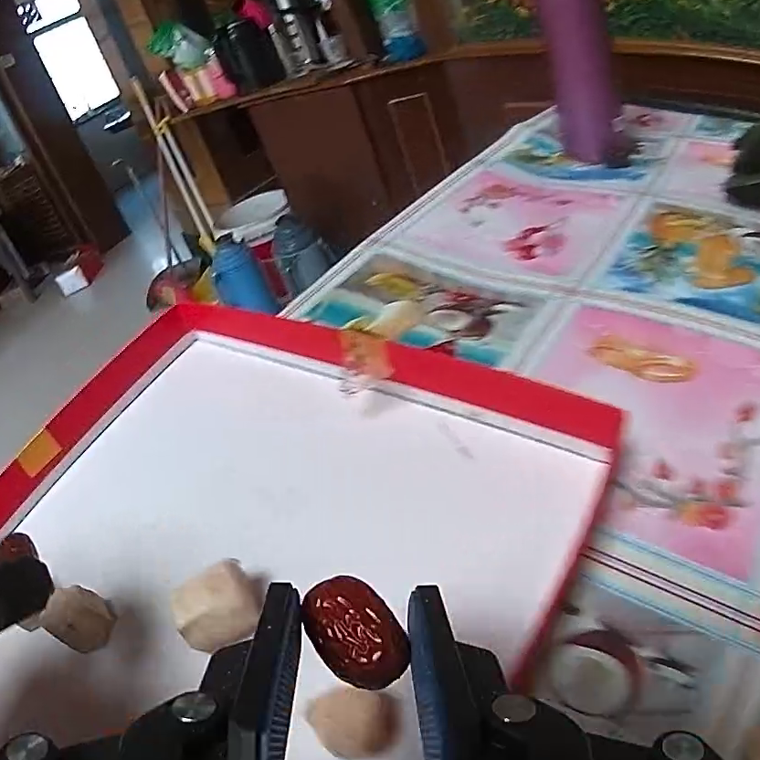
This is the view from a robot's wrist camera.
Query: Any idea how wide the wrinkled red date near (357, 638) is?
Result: 1.7 centimetres
